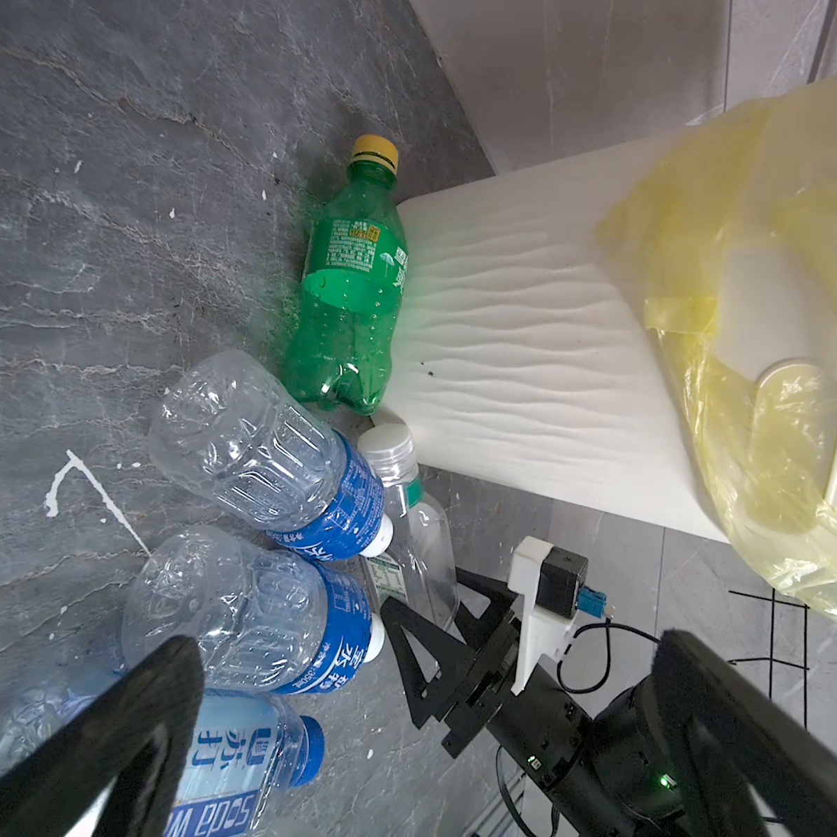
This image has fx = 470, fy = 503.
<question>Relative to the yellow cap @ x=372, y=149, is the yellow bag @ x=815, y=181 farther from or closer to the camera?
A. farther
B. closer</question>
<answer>B</answer>
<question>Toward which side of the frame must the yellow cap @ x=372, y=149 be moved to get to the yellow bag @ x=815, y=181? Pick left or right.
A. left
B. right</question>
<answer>B</answer>
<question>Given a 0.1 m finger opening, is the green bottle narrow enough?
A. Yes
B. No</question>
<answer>A</answer>
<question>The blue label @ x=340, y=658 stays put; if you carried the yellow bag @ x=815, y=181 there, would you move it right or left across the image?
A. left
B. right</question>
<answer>A</answer>
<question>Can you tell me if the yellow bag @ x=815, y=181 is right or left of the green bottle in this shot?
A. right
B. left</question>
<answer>A</answer>
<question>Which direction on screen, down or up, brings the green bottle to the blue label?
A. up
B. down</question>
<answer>B</answer>
